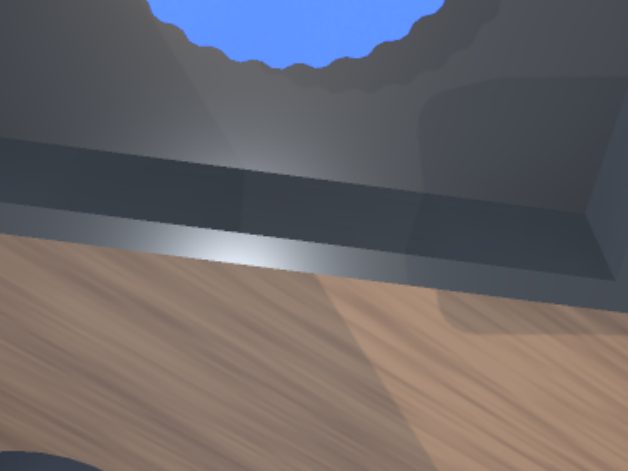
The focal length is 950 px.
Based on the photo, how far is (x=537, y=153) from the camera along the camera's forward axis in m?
0.163

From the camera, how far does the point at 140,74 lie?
156 millimetres

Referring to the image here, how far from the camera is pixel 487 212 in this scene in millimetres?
164

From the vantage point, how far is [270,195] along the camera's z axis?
0.519ft

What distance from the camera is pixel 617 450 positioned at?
20.1 cm

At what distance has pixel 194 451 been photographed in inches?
8.02

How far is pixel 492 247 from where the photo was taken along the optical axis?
6.05 inches

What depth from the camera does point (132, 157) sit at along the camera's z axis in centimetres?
16.3

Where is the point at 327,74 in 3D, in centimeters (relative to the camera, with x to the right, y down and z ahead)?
(0.2, -2.6, 15.6)

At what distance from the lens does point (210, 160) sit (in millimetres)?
164

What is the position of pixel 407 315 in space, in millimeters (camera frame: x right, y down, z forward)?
(18, 16, 184)

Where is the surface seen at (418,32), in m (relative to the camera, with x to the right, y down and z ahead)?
(0.017, -0.032, 0.152)
